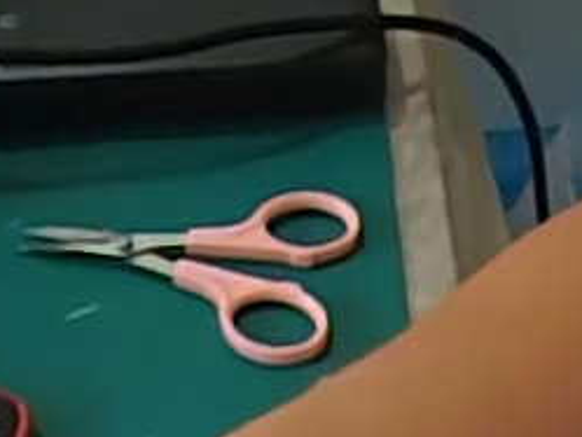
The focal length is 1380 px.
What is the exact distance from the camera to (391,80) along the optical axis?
51.9 centimetres

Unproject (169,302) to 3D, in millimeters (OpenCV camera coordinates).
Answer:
(-40, 28, 451)

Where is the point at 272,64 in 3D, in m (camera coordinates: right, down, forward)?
(-0.007, -0.055, 0.499)

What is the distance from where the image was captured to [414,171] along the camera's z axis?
48.8 cm

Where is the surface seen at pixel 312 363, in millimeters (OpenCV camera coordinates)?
(7, 45, 426)

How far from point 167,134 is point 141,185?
0.03 metres

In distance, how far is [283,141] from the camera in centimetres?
50.4

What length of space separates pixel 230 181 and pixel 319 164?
3.2 centimetres

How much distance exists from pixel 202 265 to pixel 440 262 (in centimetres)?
7.9

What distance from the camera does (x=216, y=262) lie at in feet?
1.48

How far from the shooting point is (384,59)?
0.51 metres

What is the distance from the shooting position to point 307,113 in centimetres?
51.0

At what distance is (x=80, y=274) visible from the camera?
17.90 inches

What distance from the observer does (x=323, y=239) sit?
46.6 cm

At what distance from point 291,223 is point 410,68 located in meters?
0.09

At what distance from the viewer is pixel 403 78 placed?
0.52 metres
